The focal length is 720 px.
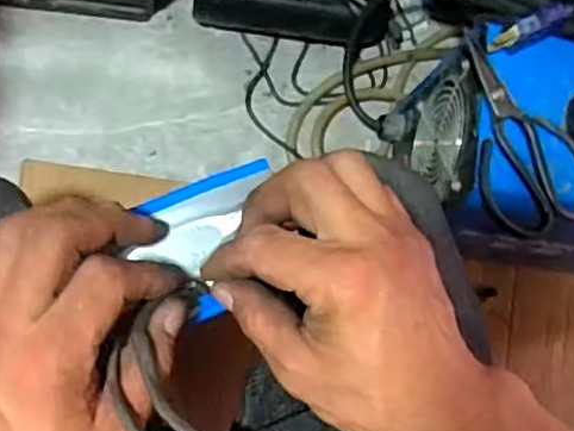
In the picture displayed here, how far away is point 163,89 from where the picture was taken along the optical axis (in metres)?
0.784

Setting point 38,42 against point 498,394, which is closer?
point 498,394

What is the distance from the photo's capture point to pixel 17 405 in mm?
290

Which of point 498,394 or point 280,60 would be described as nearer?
point 498,394

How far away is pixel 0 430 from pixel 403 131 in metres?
0.569

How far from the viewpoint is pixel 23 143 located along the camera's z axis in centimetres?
73.9

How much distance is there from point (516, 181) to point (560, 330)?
0.328 metres

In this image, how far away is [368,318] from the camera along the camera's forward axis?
30.9 centimetres

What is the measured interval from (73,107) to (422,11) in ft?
1.320

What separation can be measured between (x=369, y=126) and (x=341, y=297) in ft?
1.653

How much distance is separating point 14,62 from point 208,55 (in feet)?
0.666

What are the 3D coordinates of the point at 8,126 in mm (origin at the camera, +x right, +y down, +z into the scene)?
(-288, -89, 742)

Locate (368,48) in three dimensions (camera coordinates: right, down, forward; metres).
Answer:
(0.089, -0.181, 0.831)

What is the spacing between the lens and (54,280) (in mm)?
310

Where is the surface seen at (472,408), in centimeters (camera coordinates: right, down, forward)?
(8.3, 8.7, 31.7)

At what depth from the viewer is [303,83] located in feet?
2.654

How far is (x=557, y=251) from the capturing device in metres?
0.697

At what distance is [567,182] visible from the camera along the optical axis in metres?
0.578

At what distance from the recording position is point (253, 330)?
1.128 ft

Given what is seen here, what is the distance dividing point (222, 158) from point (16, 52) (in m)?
0.238
